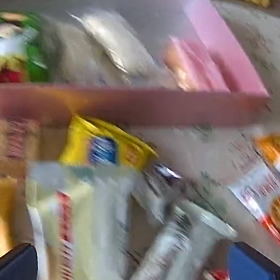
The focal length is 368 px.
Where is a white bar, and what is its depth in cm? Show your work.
Position in the image: (81, 222)
Edges: (32, 235), (129, 241)
Span in pixels = √((129 − 32)² + (241 − 235)²) = 97 px
True span ≈ 5.6 cm
Depth = focal length × true span ÷ span in pixels = 368 × 5.6 ÷ 97 = 21.2 cm
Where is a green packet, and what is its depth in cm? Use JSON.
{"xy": [10, 55], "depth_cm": 24.2}
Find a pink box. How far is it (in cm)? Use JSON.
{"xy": [115, 110], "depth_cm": 27.3}
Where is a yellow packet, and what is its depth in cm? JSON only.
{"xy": [106, 148], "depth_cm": 24.8}
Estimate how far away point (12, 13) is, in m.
0.29
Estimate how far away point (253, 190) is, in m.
0.28
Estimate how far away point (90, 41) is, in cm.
31.0
